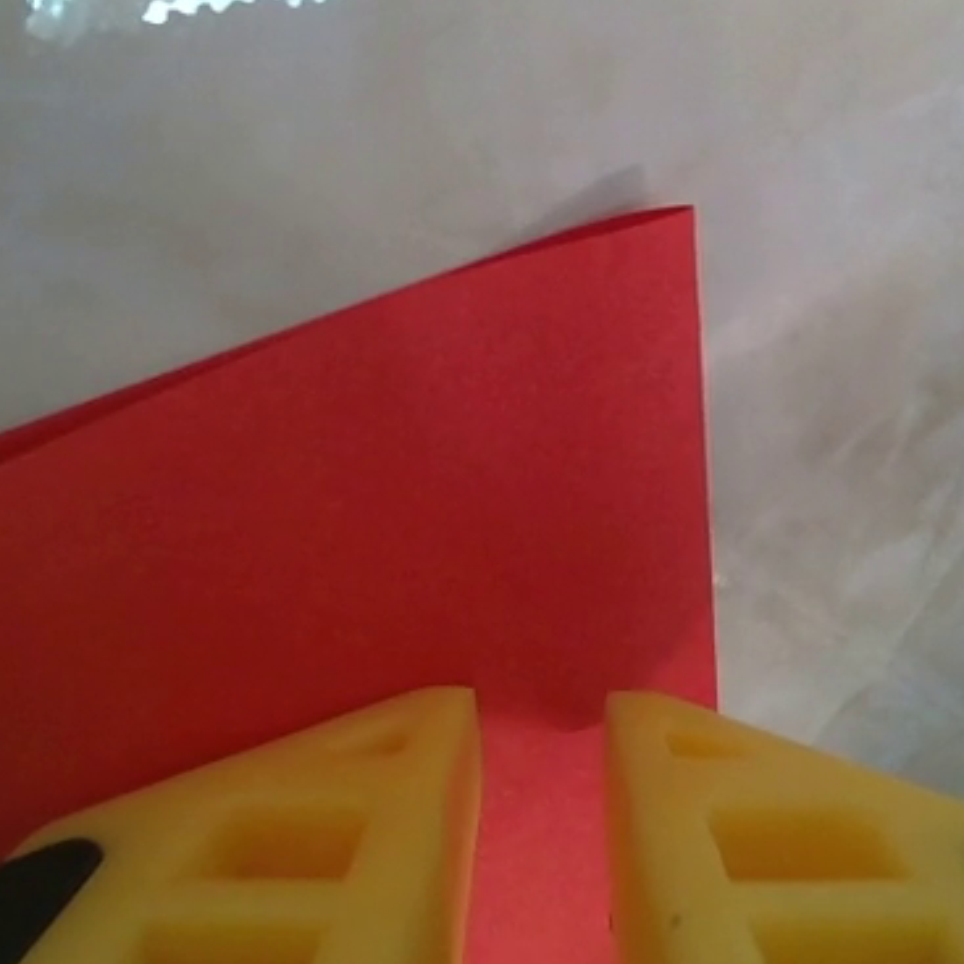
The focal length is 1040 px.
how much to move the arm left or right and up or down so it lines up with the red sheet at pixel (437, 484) 0.8 cm left, 2.7 cm up
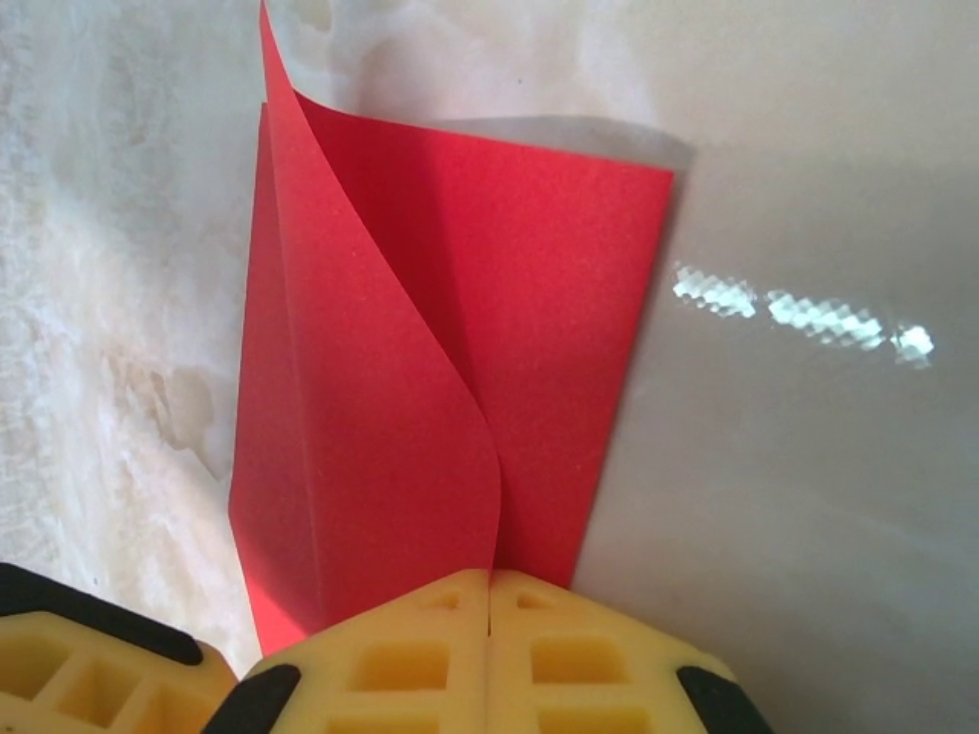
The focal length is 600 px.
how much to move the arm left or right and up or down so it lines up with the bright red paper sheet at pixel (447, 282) 0.7 cm left, 4.5 cm up
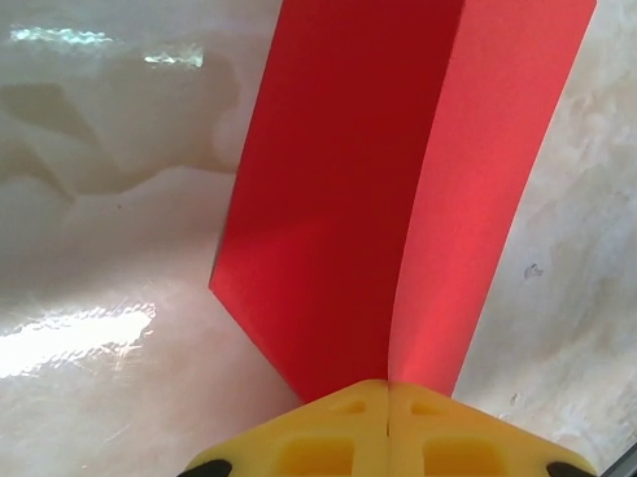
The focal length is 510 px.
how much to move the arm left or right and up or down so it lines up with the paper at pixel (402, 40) 0.2 cm right, 6.0 cm up
